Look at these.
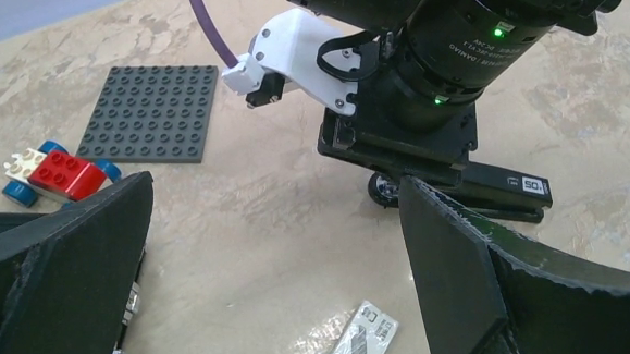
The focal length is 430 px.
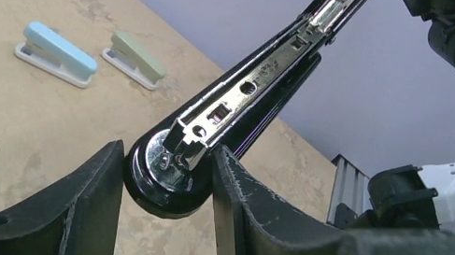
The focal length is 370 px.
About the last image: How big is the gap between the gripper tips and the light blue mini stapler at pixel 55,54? around 37.7 cm
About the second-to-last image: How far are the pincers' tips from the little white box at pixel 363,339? around 21.5 cm
